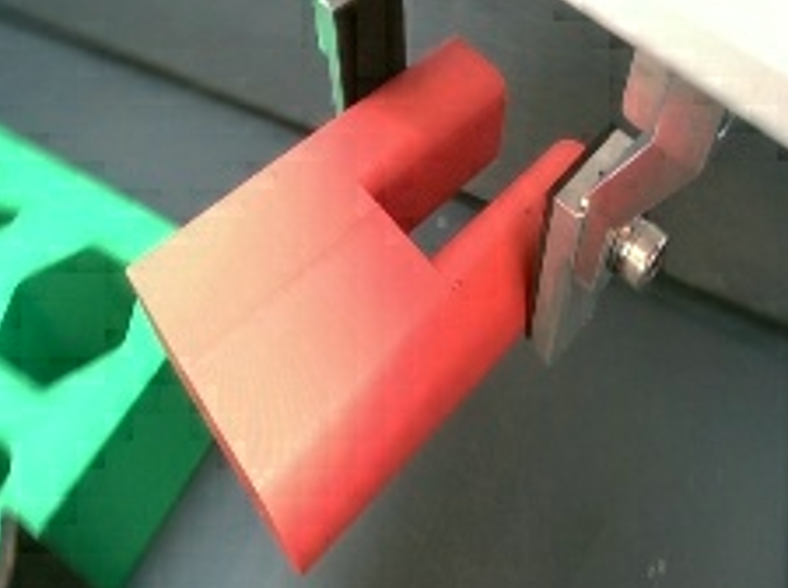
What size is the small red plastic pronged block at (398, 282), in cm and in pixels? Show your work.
Physical span ≈ 10.0 cm
Edges: (211, 423), (578, 148)
Span in the image = √((578 − 211)² + (423 − 148)²) = 459 px
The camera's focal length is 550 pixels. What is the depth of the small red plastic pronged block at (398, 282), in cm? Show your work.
Depth = focal length × physical span / span in the image = 550 × 10.0 / 459 = 12.0 cm
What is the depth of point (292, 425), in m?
0.107
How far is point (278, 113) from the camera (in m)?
0.328
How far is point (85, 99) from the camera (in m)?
0.348
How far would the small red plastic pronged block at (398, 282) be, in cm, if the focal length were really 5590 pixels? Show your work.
Depth = focal length × physical span / span in the image = 5590 × 10.0 / 459 = 121.8 cm
